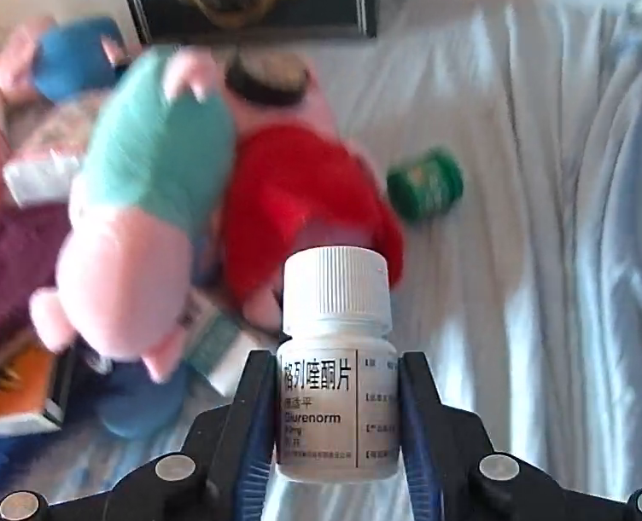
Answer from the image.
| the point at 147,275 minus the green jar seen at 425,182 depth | -107 mm |
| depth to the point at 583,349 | 285 mm |
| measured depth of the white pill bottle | 115 mm |
